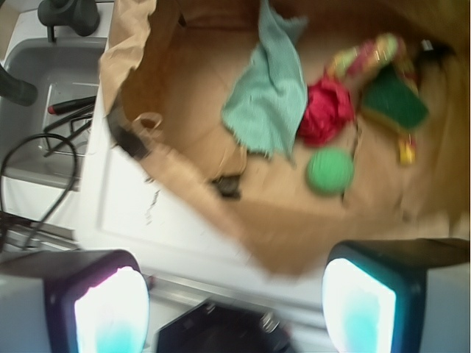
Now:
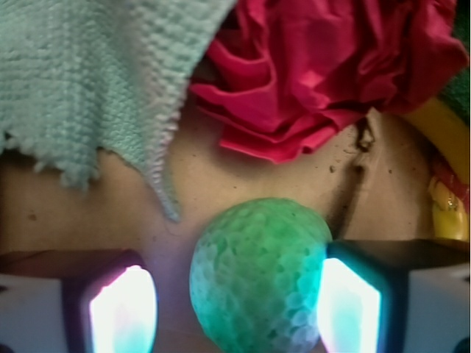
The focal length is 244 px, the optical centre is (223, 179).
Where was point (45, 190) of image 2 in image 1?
[259, 164]
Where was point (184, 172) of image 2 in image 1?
[295, 153]
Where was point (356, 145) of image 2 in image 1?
[358, 131]
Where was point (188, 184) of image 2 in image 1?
[297, 156]
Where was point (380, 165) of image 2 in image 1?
[372, 136]
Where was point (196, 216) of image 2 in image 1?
[301, 166]
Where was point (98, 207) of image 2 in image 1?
[273, 167]
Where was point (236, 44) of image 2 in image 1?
[304, 122]
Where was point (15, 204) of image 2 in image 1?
[251, 169]
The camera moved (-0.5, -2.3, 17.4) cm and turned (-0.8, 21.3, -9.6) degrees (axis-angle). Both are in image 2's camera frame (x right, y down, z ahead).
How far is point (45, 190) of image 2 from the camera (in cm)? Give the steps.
Match in image 1: (259, 164)
Lens distortion: too large to triangulate
Estimated depth ~ 6.1 cm
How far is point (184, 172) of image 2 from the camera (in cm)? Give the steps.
Match in image 1: (295, 153)
Lens distortion: small
Corrected for the turn = (295, 153) rotated by (0.8, -21.3, 9.6) degrees = (206, 155)
Disparity in x = 206 - 184 = 22 px
Pixels from centre = 206 - 223 = -17 px
Depth = (focal length * move right - pixels from centre * move ahead) / disparity = (244 * (-0.5) - (-17) * 17.4) / 22 = (-122 - (-295.8)) / 22 = 173.8 / 22 = 7.9 cm
